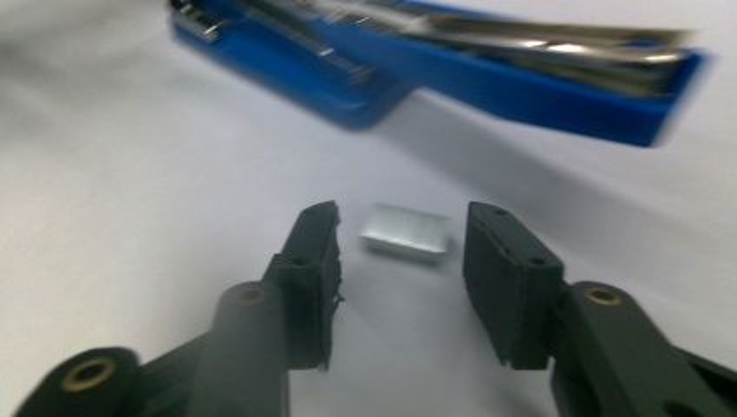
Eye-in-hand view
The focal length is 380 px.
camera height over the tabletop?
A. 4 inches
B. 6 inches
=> A
